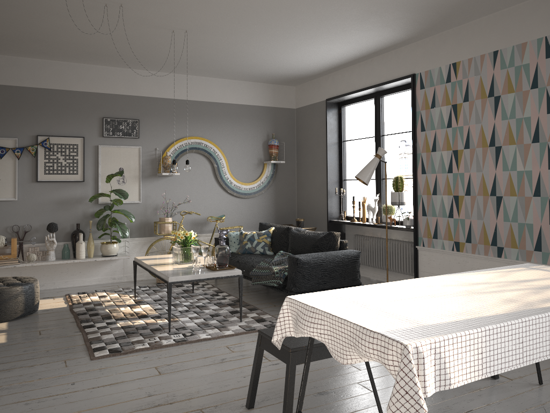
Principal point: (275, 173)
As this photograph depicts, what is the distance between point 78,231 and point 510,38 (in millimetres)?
5520

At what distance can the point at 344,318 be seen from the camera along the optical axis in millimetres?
1876

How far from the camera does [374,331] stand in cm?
171

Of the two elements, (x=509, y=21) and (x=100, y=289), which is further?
(x=100, y=289)

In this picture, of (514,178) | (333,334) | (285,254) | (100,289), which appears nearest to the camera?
(333,334)

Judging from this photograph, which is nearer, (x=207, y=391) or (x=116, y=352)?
(x=207, y=391)

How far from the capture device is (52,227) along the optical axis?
6.04 metres

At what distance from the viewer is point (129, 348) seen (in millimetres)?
3785

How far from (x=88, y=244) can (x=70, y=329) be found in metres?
1.96

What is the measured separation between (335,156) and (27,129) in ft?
14.1

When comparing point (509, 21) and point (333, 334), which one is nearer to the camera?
point (333, 334)

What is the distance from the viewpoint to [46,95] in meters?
6.26

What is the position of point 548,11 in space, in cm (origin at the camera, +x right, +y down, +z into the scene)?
(242, -144, 422)

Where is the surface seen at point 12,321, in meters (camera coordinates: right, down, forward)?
(-2.58, 1.45, 4.68)

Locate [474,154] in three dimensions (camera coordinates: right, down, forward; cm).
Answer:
(206, -20, 489)

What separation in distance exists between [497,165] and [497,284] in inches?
97.9

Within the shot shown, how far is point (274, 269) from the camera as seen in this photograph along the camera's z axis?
505 centimetres

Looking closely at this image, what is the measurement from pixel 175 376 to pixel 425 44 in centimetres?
437

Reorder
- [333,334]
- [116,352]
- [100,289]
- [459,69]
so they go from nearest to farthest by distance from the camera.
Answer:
[333,334] → [116,352] → [459,69] → [100,289]

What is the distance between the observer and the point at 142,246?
22.3 ft

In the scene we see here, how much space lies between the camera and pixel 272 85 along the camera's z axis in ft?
25.8

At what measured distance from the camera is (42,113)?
20.4 feet

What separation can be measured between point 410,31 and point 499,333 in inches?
163
